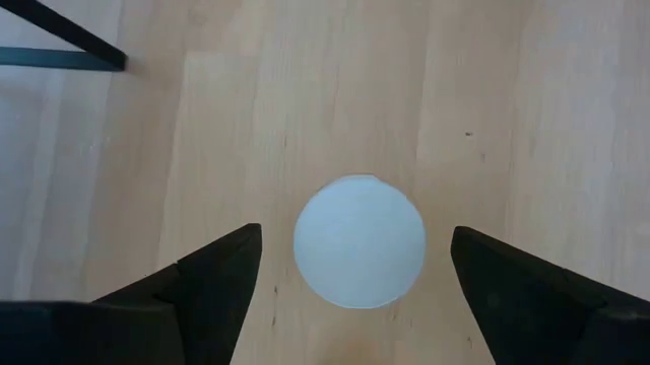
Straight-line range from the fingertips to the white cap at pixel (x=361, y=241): 0.1 inches.
